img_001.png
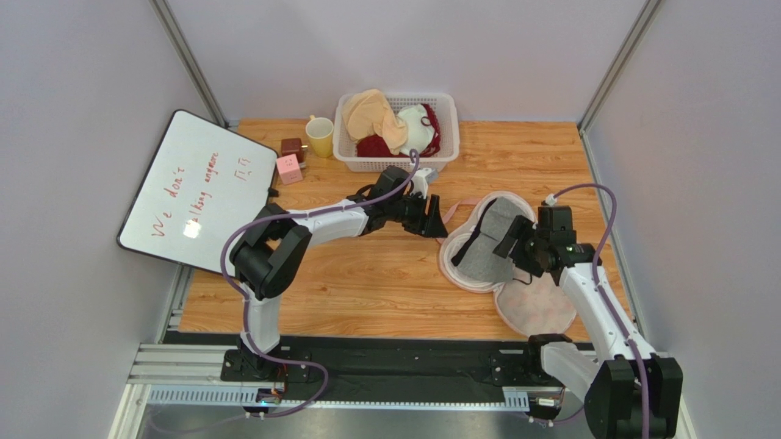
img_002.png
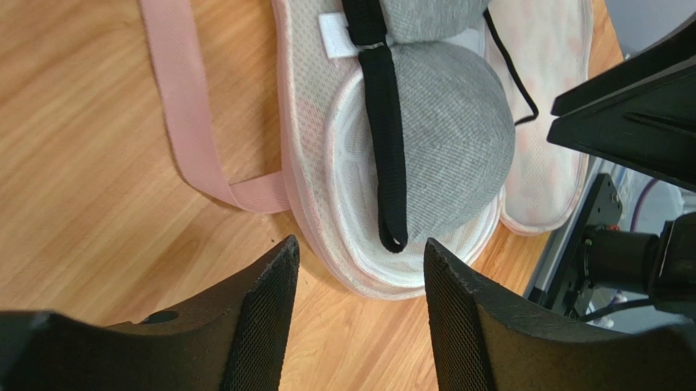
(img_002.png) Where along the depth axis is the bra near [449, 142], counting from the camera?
about 214 millimeters
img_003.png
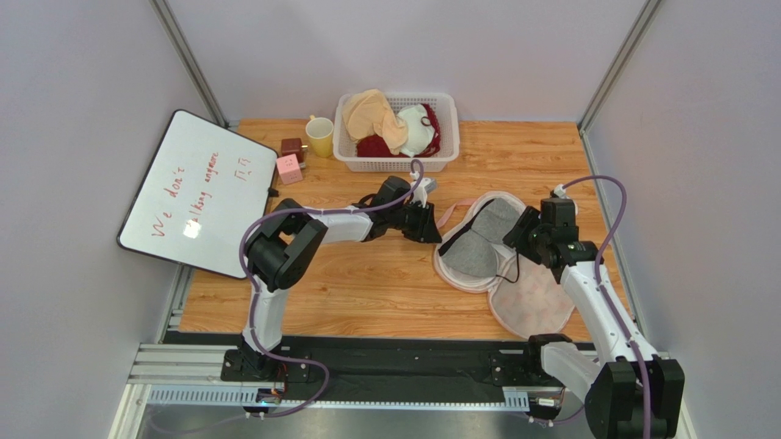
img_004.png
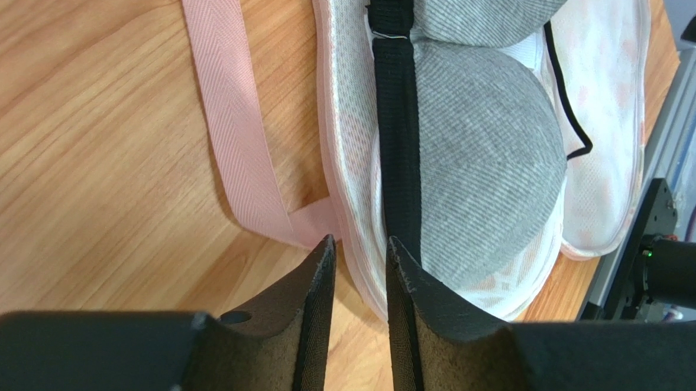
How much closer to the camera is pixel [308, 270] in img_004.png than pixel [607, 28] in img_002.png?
339 millimeters
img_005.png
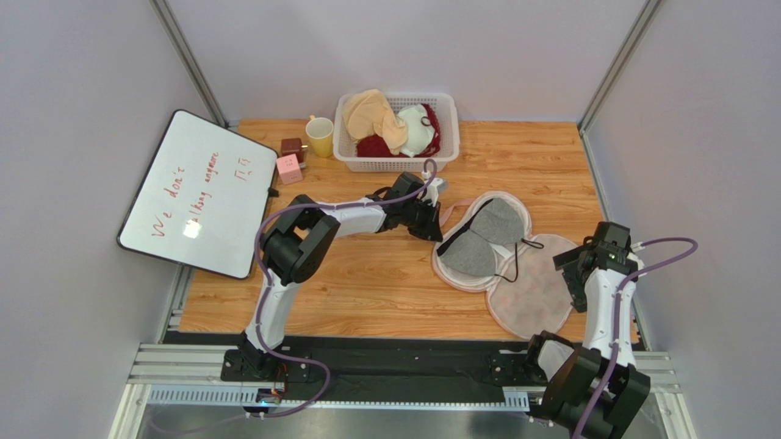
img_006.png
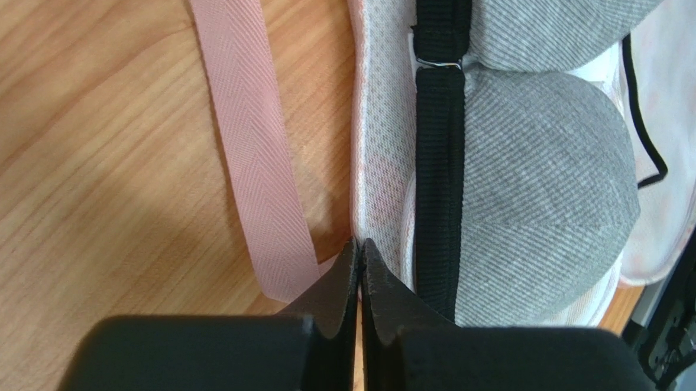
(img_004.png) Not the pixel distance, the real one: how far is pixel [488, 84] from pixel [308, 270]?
about 126 millimeters
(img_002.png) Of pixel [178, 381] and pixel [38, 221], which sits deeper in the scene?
pixel [38, 221]
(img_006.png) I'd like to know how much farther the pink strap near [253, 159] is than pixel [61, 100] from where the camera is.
about 25 millimeters
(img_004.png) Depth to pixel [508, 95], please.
about 181 millimeters
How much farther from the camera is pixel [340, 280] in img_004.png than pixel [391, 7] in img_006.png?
42 millimeters
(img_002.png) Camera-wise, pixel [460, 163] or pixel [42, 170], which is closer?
pixel [42, 170]
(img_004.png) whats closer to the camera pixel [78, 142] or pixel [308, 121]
pixel [78, 142]
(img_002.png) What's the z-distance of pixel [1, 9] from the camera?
about 145 millimeters
